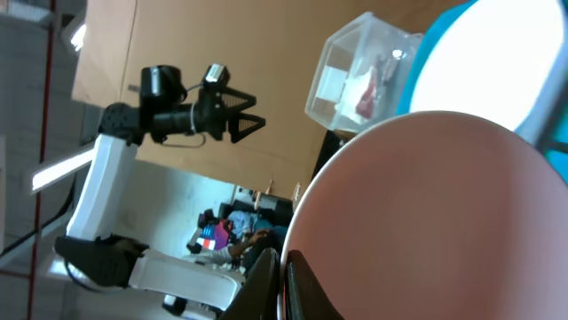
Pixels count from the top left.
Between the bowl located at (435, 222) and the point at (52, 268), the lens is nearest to the bowl located at (435, 222).
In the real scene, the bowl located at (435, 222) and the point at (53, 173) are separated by 3.8 m, point to point.
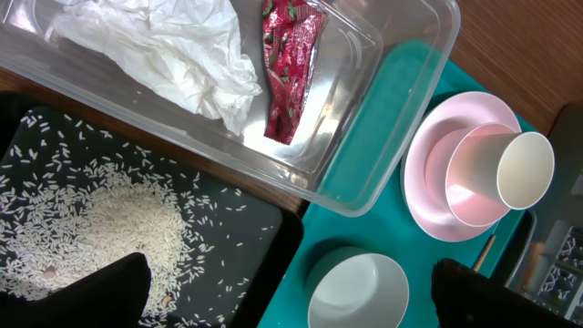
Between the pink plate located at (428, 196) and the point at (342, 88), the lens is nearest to the point at (342, 88).
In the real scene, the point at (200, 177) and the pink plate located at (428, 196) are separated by 0.3 m, point to point.
